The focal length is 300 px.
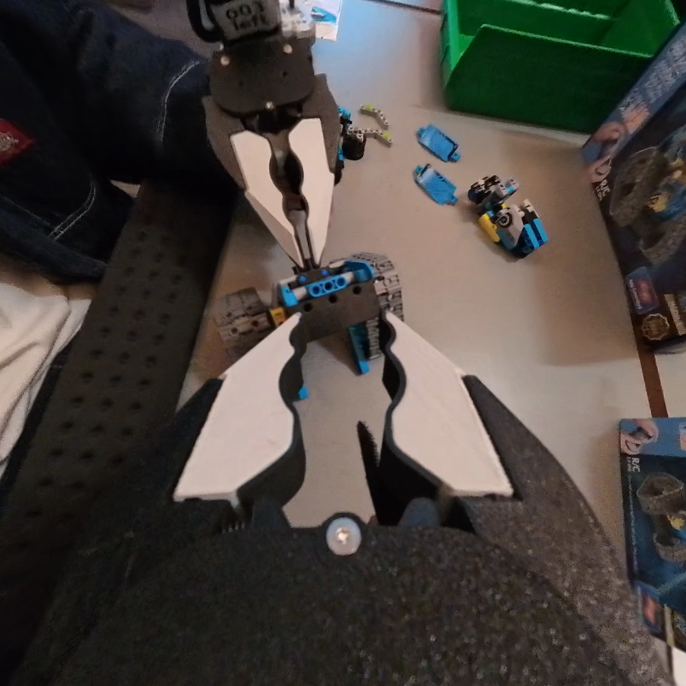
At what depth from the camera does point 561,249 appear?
0.388 m

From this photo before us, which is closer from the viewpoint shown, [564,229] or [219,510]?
[219,510]

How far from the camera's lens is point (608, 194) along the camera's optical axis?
1.319 feet

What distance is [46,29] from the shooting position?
27.2 cm

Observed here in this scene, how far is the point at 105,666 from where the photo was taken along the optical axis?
0.039m

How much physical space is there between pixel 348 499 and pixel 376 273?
20.6cm

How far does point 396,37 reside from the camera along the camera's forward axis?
1.620 feet

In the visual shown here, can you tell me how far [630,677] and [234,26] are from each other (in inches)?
12.31

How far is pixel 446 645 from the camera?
0.040m

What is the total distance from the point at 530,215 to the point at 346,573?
0.416 m

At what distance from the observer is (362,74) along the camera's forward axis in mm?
458

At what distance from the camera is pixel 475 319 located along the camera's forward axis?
344 mm

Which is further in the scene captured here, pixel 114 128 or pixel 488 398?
pixel 114 128

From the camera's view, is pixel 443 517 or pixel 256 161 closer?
pixel 443 517

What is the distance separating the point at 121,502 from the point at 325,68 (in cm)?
59.2

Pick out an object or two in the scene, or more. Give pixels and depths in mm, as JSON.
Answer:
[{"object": "black perforated mat", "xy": [118, 336], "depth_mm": 279}]

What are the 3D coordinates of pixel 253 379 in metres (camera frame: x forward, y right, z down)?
(0.093, -0.028, 0.011)

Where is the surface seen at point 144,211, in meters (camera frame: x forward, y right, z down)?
(0.323, -0.211, -0.140)
